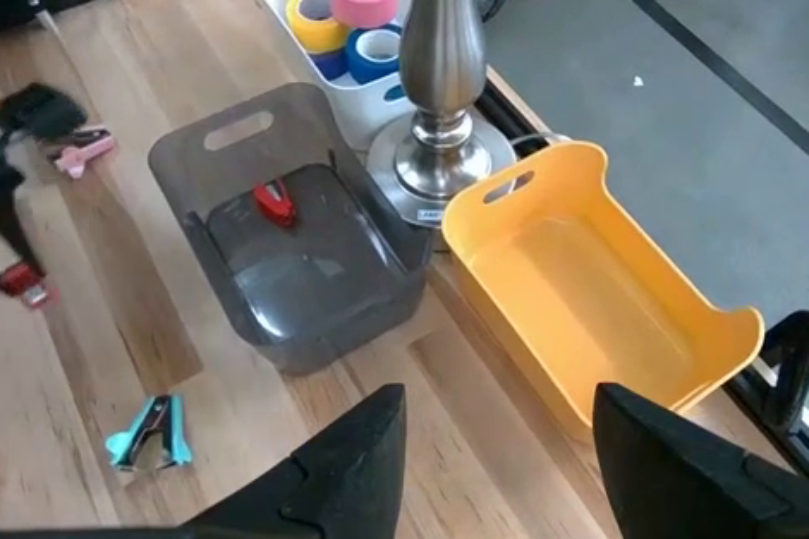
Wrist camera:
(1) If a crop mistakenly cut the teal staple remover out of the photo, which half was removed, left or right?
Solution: left
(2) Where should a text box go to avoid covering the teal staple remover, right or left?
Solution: right
